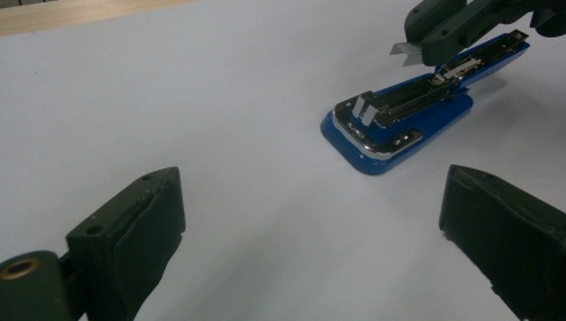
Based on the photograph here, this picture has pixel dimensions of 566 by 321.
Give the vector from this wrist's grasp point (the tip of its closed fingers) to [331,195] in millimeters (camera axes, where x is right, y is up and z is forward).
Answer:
(20, -14, 64)

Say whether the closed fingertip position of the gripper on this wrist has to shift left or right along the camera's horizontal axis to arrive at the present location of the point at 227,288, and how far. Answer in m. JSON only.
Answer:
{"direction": "left", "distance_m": 0.036}

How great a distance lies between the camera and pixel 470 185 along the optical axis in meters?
0.070

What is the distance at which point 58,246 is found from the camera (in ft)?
0.461

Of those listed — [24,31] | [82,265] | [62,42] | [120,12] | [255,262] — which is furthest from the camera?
[120,12]

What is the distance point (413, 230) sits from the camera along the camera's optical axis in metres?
0.169

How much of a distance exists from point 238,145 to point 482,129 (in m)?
0.198

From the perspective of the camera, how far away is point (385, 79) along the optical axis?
0.863ft

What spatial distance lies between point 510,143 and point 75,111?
32.4 cm

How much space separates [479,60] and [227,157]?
22.2 centimetres

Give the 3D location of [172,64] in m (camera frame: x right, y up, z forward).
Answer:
(-0.091, 0.079, 0.238)

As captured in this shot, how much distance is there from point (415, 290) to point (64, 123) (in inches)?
9.17

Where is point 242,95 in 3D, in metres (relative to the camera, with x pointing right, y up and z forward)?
(-0.032, 0.050, 0.225)

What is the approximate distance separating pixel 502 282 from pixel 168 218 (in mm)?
84

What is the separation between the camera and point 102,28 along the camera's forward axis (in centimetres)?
25.7

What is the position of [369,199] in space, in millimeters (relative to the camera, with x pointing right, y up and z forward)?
(53, -24, 179)

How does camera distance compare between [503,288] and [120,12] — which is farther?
[120,12]

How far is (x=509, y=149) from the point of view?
22.4 cm

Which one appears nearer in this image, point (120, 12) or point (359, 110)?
point (359, 110)

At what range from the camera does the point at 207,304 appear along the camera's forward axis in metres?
0.133

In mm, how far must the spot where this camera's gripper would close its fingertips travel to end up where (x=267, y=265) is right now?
59

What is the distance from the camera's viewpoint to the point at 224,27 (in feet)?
0.931

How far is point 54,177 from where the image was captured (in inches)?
6.43

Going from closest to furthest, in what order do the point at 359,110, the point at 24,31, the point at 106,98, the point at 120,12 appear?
the point at 359,110 < the point at 106,98 < the point at 24,31 < the point at 120,12

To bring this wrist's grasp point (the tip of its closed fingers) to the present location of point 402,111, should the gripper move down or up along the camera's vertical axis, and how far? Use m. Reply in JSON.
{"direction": "up", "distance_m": 0.041}

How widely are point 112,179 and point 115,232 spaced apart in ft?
0.399

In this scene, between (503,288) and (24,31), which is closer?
(503,288)
